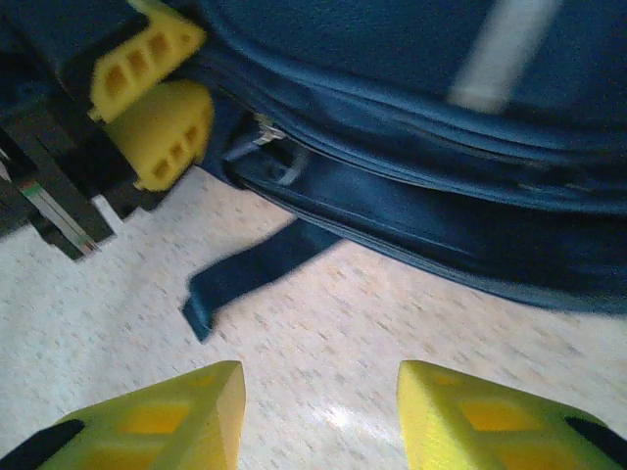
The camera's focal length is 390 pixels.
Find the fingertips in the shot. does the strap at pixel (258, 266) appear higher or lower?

higher

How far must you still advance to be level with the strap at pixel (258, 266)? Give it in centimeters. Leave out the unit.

11.1

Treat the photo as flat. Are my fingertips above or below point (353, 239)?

below

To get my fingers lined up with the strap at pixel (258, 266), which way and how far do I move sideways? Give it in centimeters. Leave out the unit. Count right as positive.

-3.3

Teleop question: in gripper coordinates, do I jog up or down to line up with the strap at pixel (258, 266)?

down

